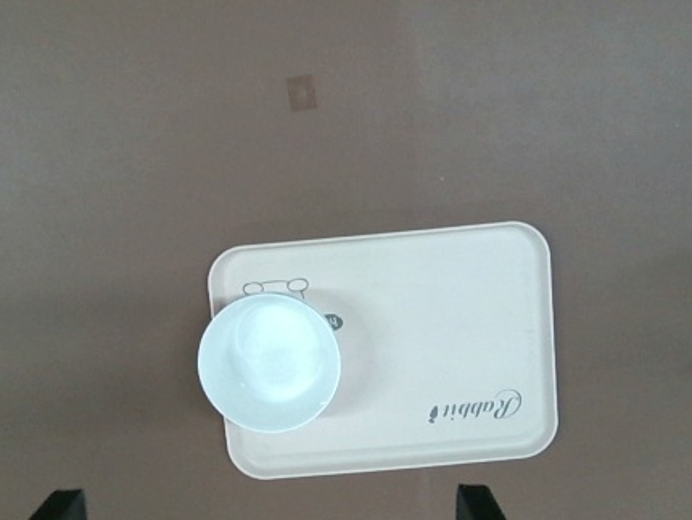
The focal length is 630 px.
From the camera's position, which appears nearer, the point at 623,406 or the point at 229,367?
the point at 229,367

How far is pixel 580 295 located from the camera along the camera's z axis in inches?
22.69

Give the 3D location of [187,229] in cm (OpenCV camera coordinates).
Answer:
(-14.4, -2.8, 55.8)

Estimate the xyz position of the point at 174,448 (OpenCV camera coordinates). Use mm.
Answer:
(-162, 178, 581)

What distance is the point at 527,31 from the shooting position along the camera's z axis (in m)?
0.547

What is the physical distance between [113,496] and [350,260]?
0.321 m

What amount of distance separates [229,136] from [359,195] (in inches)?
5.01

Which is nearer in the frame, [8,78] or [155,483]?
[8,78]

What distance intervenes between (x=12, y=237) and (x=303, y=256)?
268 mm

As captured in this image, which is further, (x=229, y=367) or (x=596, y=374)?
(x=596, y=374)

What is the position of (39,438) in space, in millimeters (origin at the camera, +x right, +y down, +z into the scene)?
(-292, 170, 576)

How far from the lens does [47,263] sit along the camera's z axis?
557 mm

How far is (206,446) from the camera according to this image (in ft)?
1.908

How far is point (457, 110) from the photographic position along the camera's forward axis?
1.815 ft

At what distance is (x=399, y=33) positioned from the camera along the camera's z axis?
21.42 inches

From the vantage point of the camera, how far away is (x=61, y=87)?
1.772 feet

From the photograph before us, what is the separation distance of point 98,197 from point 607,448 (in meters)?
0.524

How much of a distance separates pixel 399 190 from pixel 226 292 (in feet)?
0.595

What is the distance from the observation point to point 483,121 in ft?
1.821

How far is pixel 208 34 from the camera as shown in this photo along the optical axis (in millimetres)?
539
